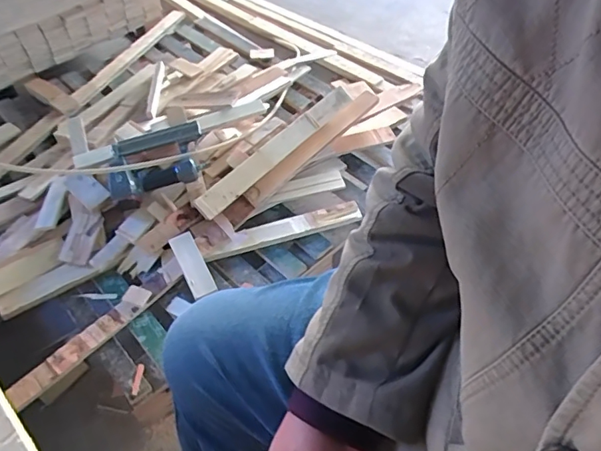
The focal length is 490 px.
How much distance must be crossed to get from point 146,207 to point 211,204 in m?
0.145

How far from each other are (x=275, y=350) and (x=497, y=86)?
34.3cm

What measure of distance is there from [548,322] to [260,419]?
1.133 ft

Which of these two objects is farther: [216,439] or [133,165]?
[133,165]

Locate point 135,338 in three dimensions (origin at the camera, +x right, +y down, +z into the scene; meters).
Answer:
(-0.321, 0.221, 0.964)

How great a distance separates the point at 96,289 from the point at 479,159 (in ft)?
3.132

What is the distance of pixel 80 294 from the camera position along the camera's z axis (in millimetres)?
1028

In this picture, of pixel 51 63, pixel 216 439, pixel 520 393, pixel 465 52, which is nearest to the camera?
pixel 520 393

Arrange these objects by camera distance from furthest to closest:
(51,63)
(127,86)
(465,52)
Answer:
(51,63) > (127,86) > (465,52)

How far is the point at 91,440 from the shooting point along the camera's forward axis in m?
0.947

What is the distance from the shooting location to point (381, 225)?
408mm

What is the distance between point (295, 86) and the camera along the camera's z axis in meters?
1.468

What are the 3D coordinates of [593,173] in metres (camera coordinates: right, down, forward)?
(0.122, -0.022, 0.206)

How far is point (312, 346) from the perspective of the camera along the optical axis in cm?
41.9

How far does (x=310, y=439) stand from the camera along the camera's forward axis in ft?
1.308

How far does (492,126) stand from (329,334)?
226mm

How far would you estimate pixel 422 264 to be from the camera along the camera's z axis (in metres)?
0.394

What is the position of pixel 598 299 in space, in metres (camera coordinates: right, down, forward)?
(0.128, 0.032, 0.213)

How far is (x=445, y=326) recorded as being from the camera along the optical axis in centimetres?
39.7

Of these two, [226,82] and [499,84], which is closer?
[499,84]

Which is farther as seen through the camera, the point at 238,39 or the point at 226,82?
the point at 238,39

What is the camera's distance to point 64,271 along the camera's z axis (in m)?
1.037

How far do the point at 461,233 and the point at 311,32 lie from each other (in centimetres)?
169.7
